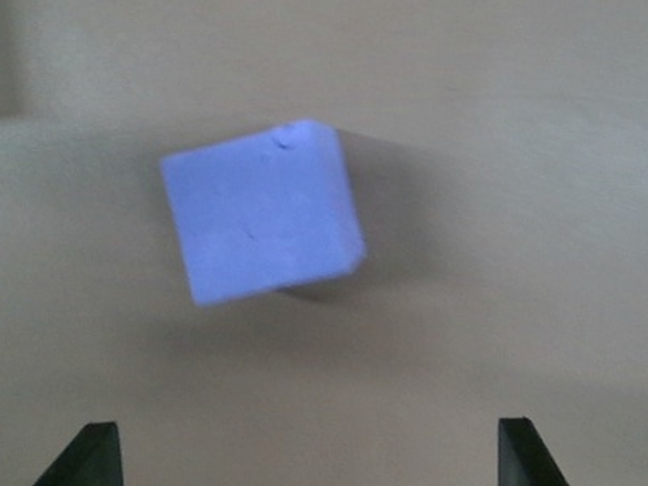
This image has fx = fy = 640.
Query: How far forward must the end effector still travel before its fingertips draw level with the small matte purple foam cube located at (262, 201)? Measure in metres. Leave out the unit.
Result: 0.086
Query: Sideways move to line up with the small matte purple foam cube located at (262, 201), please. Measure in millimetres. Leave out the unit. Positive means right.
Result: -23
